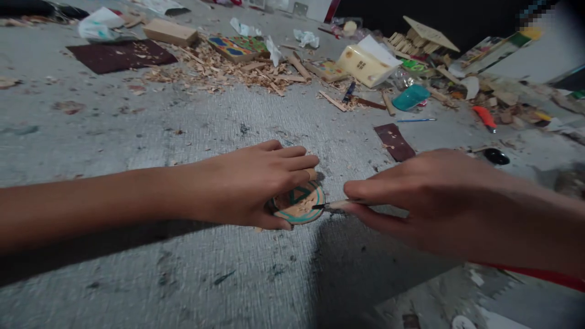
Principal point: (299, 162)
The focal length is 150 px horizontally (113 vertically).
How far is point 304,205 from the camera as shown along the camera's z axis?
188mm

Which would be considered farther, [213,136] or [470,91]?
[470,91]

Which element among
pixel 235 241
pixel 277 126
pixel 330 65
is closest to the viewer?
pixel 235 241

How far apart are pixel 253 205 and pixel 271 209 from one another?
0.054m

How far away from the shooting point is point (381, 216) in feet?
0.383

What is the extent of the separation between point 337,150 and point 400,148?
146 mm

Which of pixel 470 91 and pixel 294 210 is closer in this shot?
pixel 294 210

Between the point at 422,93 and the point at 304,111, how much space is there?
30.9cm

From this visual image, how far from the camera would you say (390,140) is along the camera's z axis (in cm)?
31.7

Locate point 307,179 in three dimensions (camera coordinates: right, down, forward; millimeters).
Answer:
(8, 23, 155)

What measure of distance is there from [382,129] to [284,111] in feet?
0.731

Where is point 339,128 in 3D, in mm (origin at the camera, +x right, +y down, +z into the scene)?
(80, -93, 299)

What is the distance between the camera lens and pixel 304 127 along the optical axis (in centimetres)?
27.4

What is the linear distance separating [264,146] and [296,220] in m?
0.121

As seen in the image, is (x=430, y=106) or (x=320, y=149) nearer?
(x=320, y=149)

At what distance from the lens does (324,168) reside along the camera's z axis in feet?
0.791

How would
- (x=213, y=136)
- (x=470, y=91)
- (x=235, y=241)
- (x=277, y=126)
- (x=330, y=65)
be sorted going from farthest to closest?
1. (x=470, y=91)
2. (x=330, y=65)
3. (x=277, y=126)
4. (x=213, y=136)
5. (x=235, y=241)

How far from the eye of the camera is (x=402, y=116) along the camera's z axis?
39.1 centimetres

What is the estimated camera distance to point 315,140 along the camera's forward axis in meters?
0.265

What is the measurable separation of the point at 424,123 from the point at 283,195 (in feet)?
1.546

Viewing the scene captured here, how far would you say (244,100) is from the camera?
0.876 feet

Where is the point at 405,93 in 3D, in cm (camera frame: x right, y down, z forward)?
(27.3, -23.7, 38.3)

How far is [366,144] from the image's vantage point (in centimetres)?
29.8
